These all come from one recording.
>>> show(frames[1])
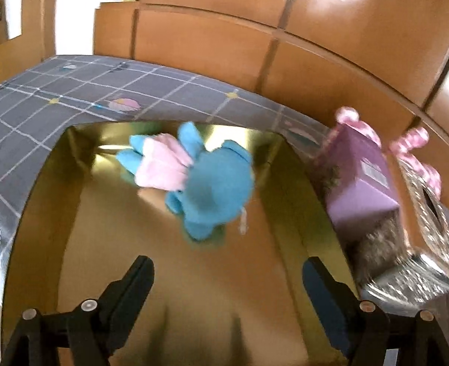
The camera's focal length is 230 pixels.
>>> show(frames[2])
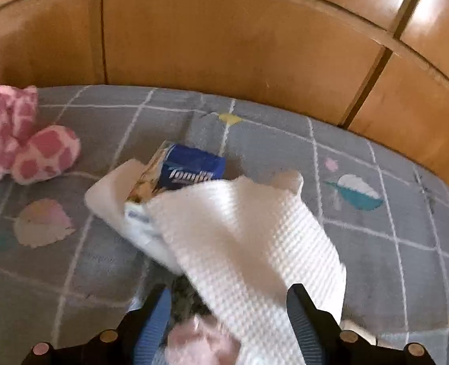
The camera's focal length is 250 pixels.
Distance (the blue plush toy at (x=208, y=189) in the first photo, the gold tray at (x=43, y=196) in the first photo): 163 mm
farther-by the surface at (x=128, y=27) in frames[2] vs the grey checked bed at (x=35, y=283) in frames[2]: 129 mm
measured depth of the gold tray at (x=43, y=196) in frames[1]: 169 mm
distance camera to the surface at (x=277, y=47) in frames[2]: 278 mm
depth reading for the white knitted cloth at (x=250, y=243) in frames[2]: 137 mm
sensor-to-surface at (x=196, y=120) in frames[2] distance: 265 mm
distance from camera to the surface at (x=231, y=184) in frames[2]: 168 mm
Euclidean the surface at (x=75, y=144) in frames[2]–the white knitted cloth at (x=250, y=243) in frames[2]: 181 mm
